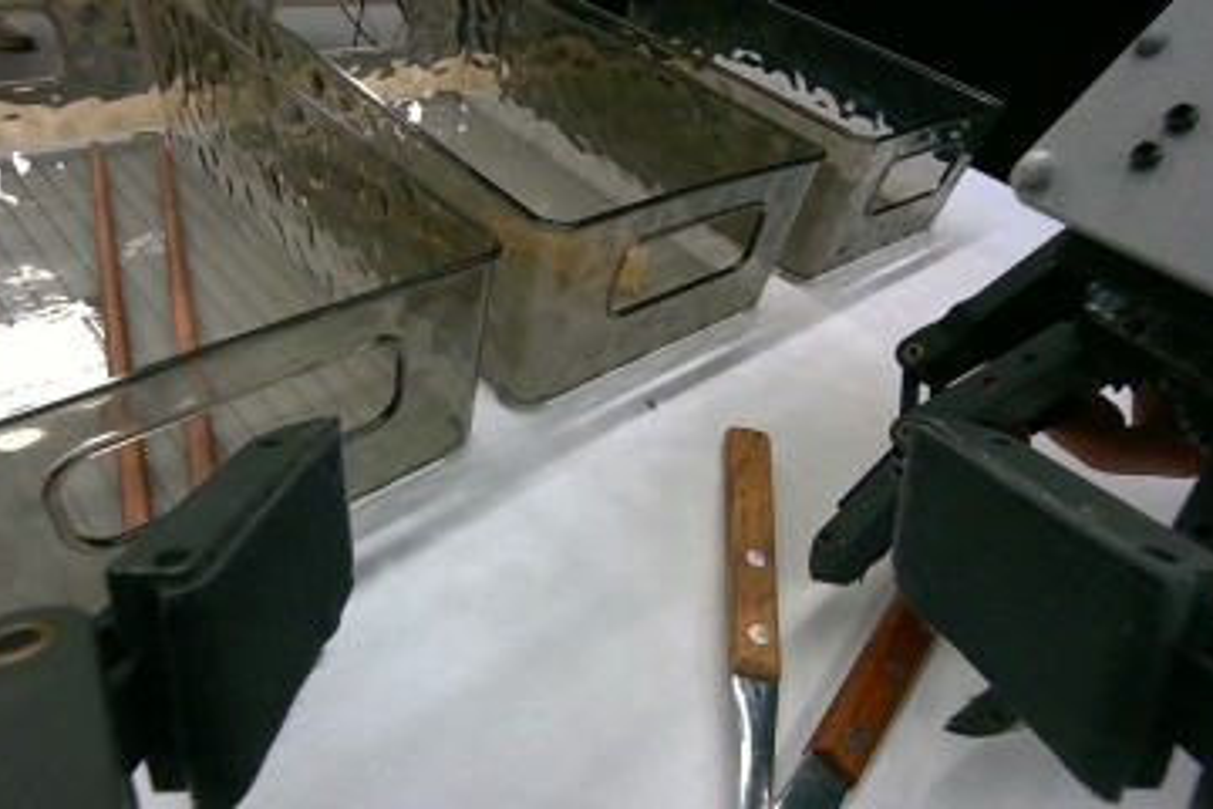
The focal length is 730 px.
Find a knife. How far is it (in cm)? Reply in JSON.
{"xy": [847, 739], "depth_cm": 18.2}
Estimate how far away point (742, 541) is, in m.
0.225
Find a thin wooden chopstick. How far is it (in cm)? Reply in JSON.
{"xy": [187, 318], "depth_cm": 25.8}
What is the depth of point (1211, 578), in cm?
6.1
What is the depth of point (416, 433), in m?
0.221
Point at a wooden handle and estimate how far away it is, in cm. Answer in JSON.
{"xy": [746, 446], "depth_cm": 25.8}
